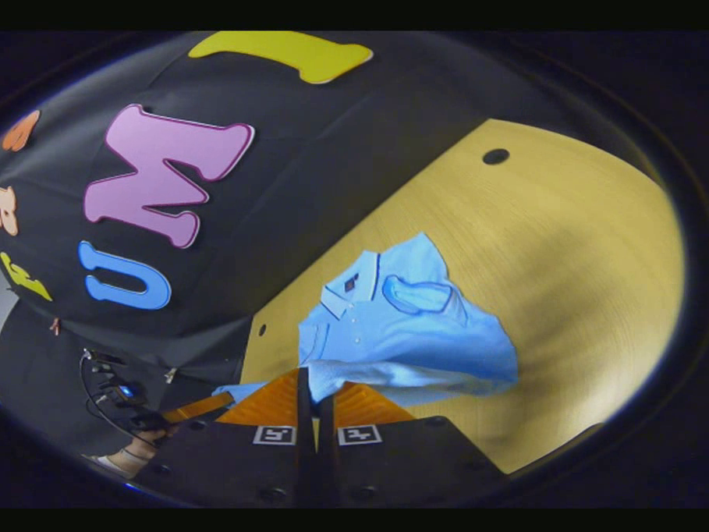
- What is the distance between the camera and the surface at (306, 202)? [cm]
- It's 50.8 centimetres away.
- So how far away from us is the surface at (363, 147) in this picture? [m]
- Depth: 0.437 metres.
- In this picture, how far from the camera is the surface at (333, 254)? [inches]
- Somewhere near 25.6 inches.
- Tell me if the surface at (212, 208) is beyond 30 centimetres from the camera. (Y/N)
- Y
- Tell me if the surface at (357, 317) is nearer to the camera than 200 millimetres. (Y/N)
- N
